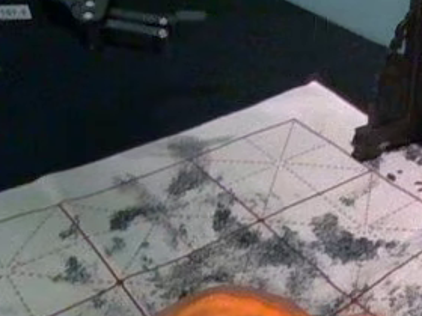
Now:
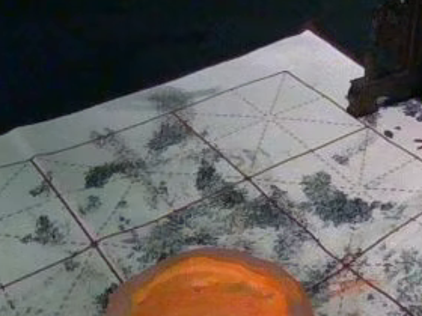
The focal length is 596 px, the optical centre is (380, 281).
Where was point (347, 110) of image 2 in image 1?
[352, 155]
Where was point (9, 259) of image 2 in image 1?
[42, 297]
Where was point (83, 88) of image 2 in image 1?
[106, 137]
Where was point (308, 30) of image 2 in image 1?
[314, 81]
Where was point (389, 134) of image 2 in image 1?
[392, 177]
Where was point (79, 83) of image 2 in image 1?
[102, 133]
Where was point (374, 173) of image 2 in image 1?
[378, 214]
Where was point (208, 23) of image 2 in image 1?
[221, 75]
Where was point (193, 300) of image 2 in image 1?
out of view
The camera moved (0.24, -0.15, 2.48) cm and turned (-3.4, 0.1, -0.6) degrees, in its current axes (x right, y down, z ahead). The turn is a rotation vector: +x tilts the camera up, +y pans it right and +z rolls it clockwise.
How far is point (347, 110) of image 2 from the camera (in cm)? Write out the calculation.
In image 1: (352, 155)
Lens distortion: small
Without the rotation = (352, 155) rotated by (3.4, -0.1, 0.6) degrees = (352, 117)
Disparity in y = 117 - 110 = 7 px, too small to triangulate
Depth ≈ 42.5 cm
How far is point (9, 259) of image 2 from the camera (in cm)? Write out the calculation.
In image 1: (42, 297)
Lens distortion: small
Without the rotation = (42, 297) rotated by (3.4, -0.1, 0.6) degrees = (41, 258)
Disparity in x = 41 - 9 = 32 px
Pixels from centre = 41 - 380 = -339 px
Depth = (focal length × move right - pixels from centre × move ahead) / disparity = (596 × 0.24 - (-339) × 2.48) / 32 = (143.04 - (-840.72)) / 32 = 983.76 / 32 = 30.7 cm
